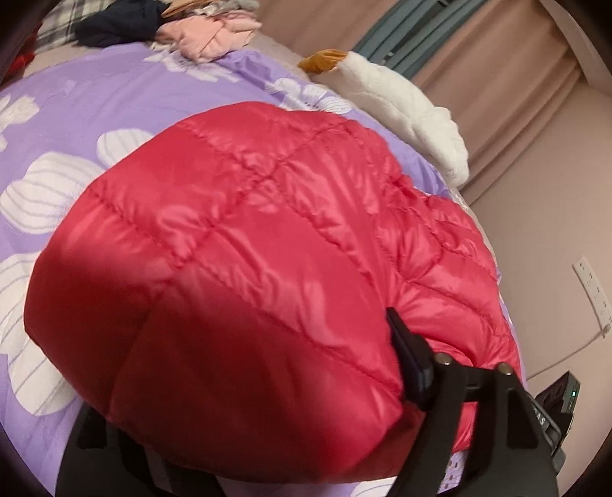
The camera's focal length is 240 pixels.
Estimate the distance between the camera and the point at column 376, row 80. About 19.3 in
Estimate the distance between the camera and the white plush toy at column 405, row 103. About 19.6 in
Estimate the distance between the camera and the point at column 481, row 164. About 45.5 in
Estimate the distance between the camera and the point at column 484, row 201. About 50.1 in
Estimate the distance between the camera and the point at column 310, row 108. About 18.6 in
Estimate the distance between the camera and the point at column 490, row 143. About 41.0 in
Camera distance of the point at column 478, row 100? About 34.5 in
